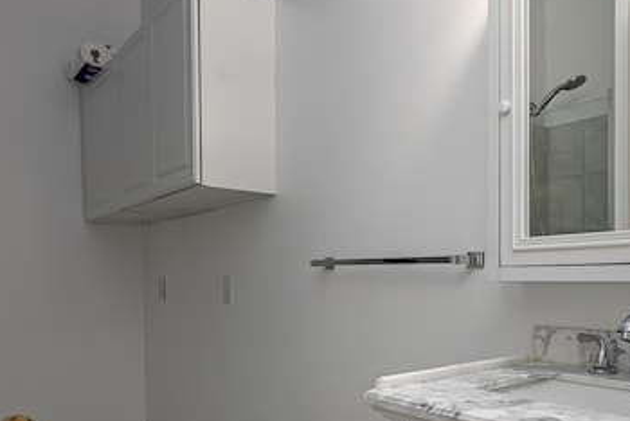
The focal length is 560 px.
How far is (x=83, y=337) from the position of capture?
3.14m

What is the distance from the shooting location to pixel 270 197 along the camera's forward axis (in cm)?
217

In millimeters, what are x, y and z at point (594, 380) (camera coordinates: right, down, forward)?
(537, 326, 1001)

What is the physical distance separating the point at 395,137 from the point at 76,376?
2.40 metres

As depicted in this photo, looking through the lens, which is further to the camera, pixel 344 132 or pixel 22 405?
pixel 22 405

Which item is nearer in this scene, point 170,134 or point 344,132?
point 344,132

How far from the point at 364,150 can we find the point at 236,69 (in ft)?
2.13

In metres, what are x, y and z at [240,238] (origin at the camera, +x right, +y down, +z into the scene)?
(-0.30, 0.12, 2.38)

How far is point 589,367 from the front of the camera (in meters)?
1.08

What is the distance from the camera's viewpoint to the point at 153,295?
3205mm

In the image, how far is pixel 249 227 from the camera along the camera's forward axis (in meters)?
2.31

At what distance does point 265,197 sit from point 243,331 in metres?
0.58

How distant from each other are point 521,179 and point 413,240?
43 centimetres

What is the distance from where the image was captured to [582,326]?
1.11m

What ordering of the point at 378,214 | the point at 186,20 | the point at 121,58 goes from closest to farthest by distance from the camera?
1. the point at 378,214
2. the point at 186,20
3. the point at 121,58

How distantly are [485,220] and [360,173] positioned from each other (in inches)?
20.4

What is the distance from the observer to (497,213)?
1207 millimetres

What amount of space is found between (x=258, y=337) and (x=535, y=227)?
4.42 feet

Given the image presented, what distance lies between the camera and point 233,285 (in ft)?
7.92

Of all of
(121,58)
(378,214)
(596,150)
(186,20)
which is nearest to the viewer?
(596,150)

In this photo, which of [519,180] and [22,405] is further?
[22,405]

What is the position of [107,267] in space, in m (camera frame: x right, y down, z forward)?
(-1.15, 0.33, 3.25)

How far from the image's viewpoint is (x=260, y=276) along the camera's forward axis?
2.22 meters
